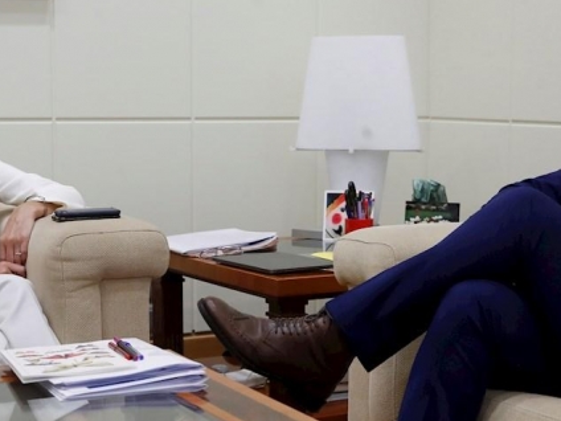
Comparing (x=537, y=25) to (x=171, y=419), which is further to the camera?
(x=537, y=25)

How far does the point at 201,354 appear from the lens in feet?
15.6

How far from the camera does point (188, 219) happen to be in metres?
4.70

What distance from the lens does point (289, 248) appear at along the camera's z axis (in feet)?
13.6

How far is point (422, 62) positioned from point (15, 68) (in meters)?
1.67

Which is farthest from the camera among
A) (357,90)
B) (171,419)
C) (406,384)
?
(357,90)

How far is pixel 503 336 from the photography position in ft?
8.72

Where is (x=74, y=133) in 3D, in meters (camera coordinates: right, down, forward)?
(-0.74, -0.28, 4.43)

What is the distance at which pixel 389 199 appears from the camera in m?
5.07

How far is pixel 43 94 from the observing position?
14.3 ft

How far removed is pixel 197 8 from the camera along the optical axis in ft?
15.2

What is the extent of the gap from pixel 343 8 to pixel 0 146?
1484 millimetres

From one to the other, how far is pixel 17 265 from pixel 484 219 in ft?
4.56

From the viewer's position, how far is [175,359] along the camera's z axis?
2.38 meters

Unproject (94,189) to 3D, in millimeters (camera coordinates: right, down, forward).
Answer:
(-682, -75, 4498)

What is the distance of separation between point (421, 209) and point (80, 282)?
1.27 m

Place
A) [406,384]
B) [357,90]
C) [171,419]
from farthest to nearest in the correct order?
[357,90] > [406,384] > [171,419]

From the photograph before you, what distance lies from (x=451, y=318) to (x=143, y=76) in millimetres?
2205

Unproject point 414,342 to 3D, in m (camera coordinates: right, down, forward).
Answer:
(0.33, 0.32, 2.96)

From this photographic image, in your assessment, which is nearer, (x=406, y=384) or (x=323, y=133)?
(x=406, y=384)

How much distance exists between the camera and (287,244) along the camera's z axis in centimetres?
426

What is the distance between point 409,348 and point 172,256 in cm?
124

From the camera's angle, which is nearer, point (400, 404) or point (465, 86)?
point (400, 404)
